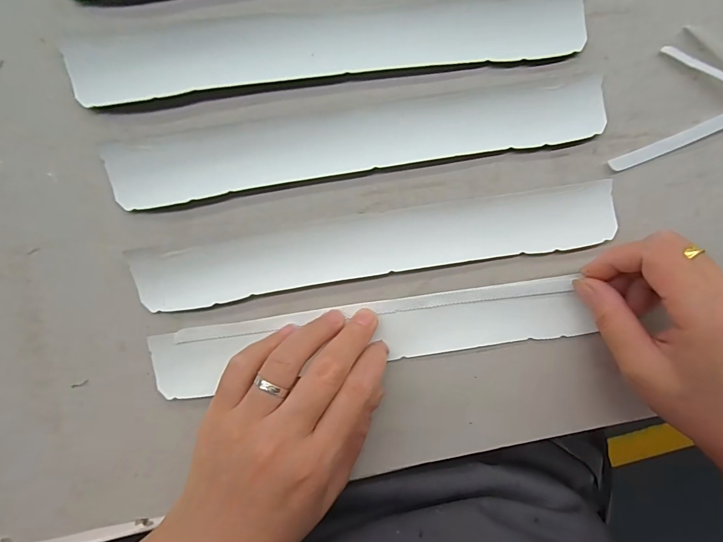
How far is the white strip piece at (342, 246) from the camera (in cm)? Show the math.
Opposite edges: (136, 285), (615, 210)
True size ≈ 26.6 cm
Size in the image = √((615 − 136)² + (285 − 210)²) = 485 px
Focal length ≈ 400 px
Depth = focal length × true size / size in the image = 400 × 26.6 / 485 = 21.9 cm
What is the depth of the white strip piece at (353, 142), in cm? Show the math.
Opposite edges: (108, 180), (604, 101)
True size ≈ 26.4 cm
Size in the image = √((604 − 108)² + (180 − 101)²) = 502 px
Depth = focal length × true size / size in the image = 400 × 26.4 / 502 = 21.0 cm
